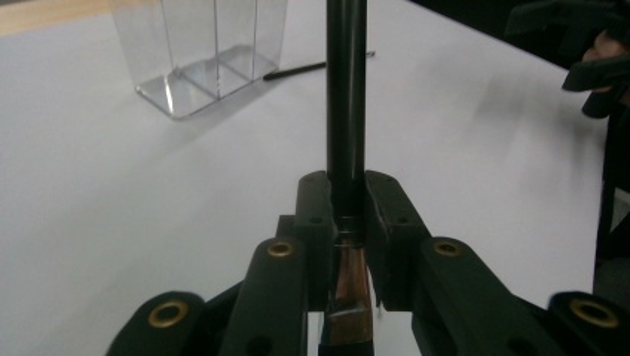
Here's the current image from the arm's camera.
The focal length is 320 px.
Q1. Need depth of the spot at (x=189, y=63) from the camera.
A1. 22.7 cm

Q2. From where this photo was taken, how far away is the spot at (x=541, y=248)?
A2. 24.0 cm

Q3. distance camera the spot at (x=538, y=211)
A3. 26.5 cm

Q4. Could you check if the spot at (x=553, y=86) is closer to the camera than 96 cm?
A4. yes

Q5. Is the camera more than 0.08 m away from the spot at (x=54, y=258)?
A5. yes

